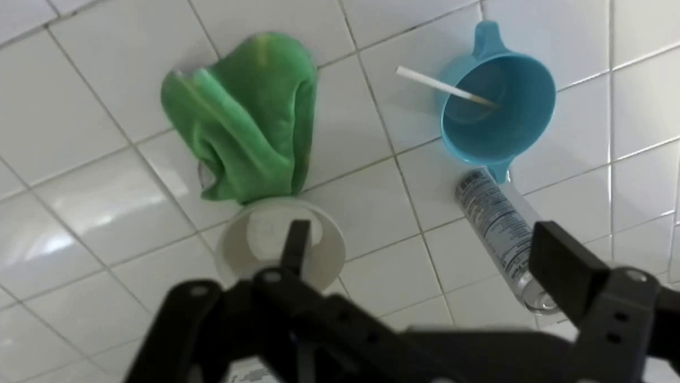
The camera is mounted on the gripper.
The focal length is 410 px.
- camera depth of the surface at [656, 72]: 0.400 m
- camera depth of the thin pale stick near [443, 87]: 0.342 m
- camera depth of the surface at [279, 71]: 0.350 m
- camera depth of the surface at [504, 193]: 0.390 m
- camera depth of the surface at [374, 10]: 0.346 m
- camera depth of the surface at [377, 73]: 0.375 m
